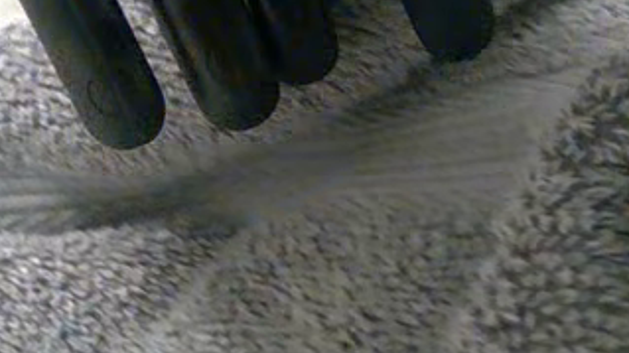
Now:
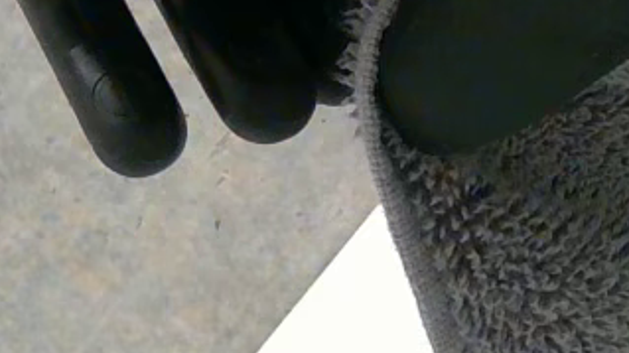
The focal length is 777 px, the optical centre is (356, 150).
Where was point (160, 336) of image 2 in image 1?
out of view
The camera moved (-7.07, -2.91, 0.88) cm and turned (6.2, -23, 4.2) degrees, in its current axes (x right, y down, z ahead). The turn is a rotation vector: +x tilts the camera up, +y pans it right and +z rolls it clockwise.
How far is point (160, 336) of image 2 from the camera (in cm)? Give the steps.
In image 1: out of view, so can't triangulate
Depth by eye: about 66.6 cm
